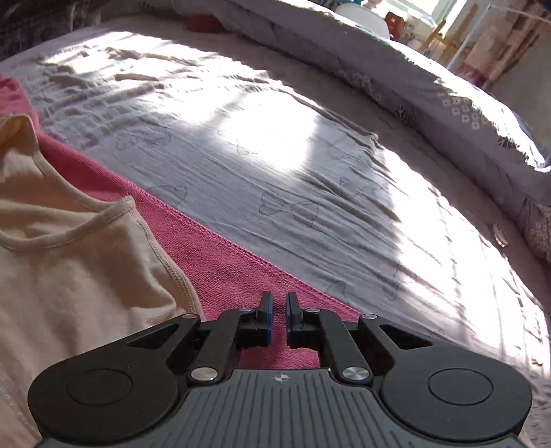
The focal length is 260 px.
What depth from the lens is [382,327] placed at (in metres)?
0.084

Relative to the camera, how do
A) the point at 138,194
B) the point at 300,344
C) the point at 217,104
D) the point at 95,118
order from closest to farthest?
the point at 300,344 → the point at 138,194 → the point at 95,118 → the point at 217,104

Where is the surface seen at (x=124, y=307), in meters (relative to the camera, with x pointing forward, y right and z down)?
(0.115, -0.083, 0.037)

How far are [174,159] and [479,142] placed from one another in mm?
637

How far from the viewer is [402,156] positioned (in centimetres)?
40.3

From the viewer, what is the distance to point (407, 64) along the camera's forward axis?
1.423 ft

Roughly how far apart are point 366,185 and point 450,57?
5.854 feet

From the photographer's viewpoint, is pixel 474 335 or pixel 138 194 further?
pixel 474 335

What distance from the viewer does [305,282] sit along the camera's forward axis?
0.189 meters

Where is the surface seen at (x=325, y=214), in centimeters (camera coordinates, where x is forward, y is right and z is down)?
(23.8, 4.2, -2.2)

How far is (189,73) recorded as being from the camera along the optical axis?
1.025 feet

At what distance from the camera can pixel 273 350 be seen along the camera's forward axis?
0.148 m

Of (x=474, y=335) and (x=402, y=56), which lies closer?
(x=474, y=335)

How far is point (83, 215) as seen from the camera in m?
0.133

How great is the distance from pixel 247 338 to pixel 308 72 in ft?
1.878

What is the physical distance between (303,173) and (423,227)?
174 millimetres

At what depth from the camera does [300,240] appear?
21.1 cm

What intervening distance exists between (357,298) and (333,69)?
558mm

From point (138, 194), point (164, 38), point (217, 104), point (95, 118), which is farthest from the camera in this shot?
point (164, 38)

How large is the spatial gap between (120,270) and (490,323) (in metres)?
0.411

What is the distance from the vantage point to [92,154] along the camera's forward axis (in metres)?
0.177

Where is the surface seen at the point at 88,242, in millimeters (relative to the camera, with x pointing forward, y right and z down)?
(120, -112, 2)

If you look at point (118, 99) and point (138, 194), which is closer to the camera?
point (138, 194)
